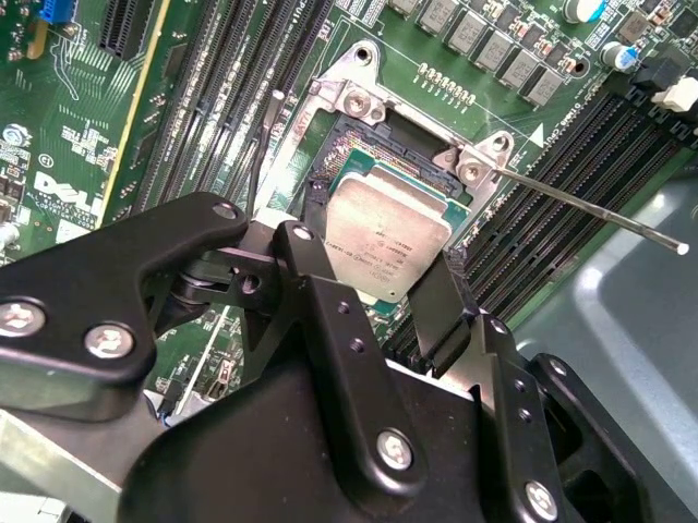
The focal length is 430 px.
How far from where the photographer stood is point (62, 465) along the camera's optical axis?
0.182ft

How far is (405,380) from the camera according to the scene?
0.088 meters

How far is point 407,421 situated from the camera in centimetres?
6.9

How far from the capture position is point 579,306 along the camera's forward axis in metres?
0.172

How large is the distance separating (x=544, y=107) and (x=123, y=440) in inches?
5.87

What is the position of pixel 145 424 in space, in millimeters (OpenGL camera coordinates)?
(-30, -25, -63)

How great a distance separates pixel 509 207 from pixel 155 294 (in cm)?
12.7

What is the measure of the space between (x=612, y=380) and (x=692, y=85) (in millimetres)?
95

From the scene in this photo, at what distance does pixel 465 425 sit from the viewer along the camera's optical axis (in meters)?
0.086

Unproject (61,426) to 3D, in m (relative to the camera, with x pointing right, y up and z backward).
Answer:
(-0.039, -0.023, -0.058)

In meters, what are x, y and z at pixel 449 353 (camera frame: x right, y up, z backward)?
(0.030, -0.028, -0.127)

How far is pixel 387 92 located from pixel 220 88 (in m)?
0.054

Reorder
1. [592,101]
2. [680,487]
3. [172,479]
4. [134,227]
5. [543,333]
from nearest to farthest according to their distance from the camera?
[172,479] → [134,227] → [680,487] → [592,101] → [543,333]

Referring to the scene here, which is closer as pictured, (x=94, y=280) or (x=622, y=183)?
(x=94, y=280)

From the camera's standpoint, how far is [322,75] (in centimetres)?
13.8

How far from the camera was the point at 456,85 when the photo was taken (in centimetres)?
14.0

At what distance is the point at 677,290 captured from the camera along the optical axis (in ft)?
0.470

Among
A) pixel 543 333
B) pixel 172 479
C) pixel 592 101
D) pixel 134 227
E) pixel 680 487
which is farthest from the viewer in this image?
pixel 543 333

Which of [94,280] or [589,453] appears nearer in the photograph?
[94,280]

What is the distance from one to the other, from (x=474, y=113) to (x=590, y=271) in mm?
84

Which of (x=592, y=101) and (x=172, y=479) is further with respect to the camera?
(x=592, y=101)

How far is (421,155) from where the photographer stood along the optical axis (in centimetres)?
15.4
